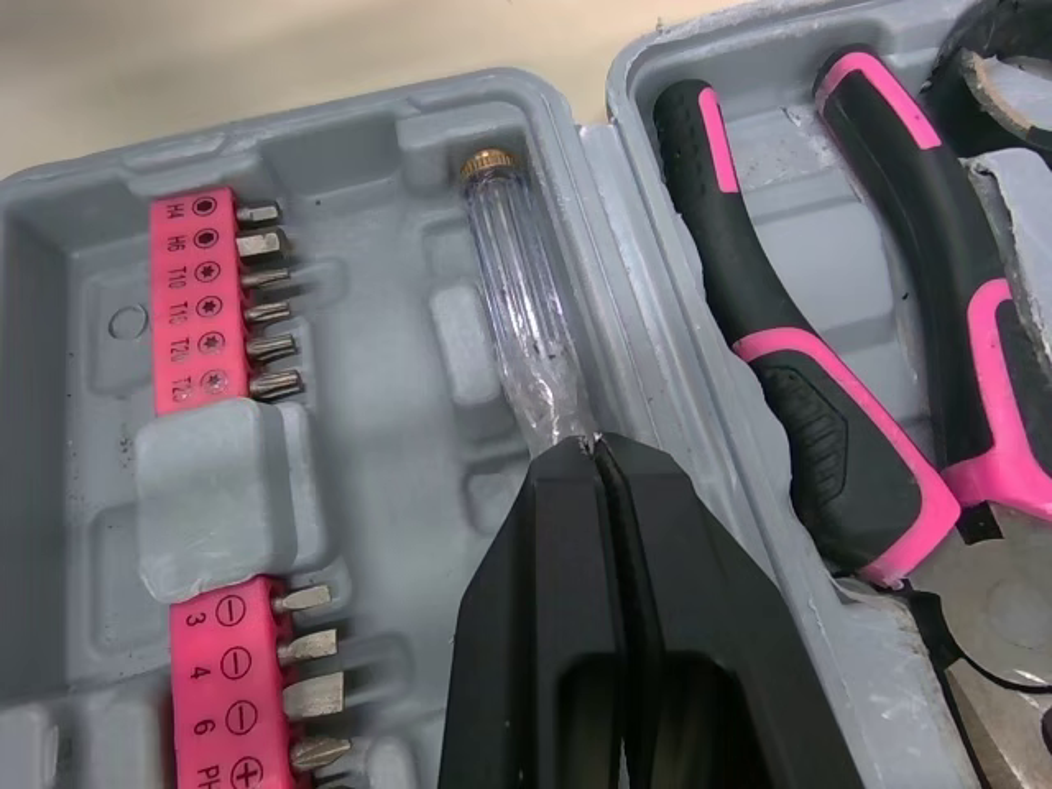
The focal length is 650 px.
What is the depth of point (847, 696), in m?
0.093
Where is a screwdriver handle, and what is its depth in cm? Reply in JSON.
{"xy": [875, 508], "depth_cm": 10.1}
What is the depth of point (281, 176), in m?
0.134
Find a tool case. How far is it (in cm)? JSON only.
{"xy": [396, 459], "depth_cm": 11.6}
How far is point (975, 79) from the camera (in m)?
0.132
